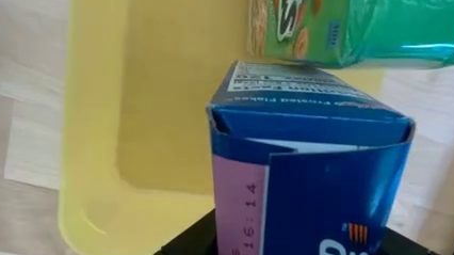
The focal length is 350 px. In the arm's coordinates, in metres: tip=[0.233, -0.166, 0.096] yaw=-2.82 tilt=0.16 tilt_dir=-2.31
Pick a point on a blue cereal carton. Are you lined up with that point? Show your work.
Blue cereal carton: at (309, 229)
Spot straight below the gripper: (288, 222)
Gap right in the picture ~ -0.005 m (measured in the arm's xy plane; from this camera angle, the point appears right of the landing spot)
Gap up in the picture ~ 0.016 m (measured in the arm's xy plane; from this camera angle, the point appears below the landing spot)
Picture right, in the arm's axes = (cos(yaw), sin(yaw)) = (cos(-2.82), sin(-2.82)) = (-0.949, -0.316)
Picture up, in the arm's axes = (-sin(yaw), cos(yaw)) = (0.316, -0.949)
Move = gap right * picture right + gap up * picture up = -0.005 * (-0.949, -0.316) + 0.016 * (0.316, -0.949) = (0.010, -0.014) m
Target = tip + move = (0.233, -0.166) + (0.010, -0.014) = (0.243, -0.180) m
Distance to move = sqrt(0.010**2 + (-0.014)**2) = 0.017 m
Lined up (within 0.02 m)? 0.017 < 0.02, so yes
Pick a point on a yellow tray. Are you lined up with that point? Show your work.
Yellow tray: at (145, 133)
Spot straight below the gripper: (288, 222)
Gap right in the picture ~ -0.059 m
Gap up in the picture ~ 0.008 m
Picture right, in the arm's axes = (cos(yaw), sin(yaw)) = (cos(-2.82), sin(-2.82)) = (-0.949, -0.316)
Picture up, in the arm's axes = (-sin(yaw), cos(yaw)) = (0.316, -0.949)
Move = gap right * picture right + gap up * picture up = -0.059 * (-0.949, -0.316) + 0.008 * (0.316, -0.949) = (0.059, 0.011) m
Target = tip + move = (0.233, -0.166) + (0.059, 0.011) = (0.292, -0.155) m
Distance to move = sqrt(0.059**2 + 0.011**2) = 0.060 m
Lined up (within 0.02 m)? 0.060 >= 0.02, so no
